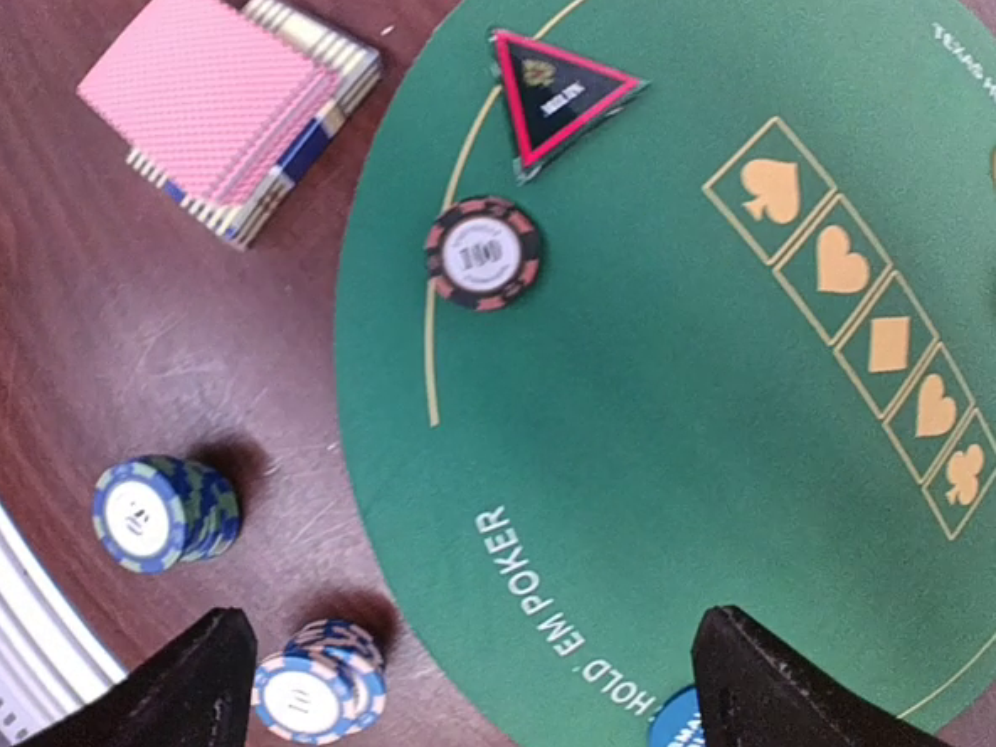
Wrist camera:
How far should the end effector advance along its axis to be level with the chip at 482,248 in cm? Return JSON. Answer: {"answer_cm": 13.6}
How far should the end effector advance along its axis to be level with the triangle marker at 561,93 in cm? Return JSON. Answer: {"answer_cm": 16.3}
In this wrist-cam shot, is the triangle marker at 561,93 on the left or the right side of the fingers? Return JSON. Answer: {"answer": "right"}
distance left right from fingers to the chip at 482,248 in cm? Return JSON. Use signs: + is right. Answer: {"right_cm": 0.3}
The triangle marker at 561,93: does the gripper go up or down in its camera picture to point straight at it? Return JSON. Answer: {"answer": "up"}
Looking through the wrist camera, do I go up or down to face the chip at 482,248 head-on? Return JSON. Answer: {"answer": "up"}
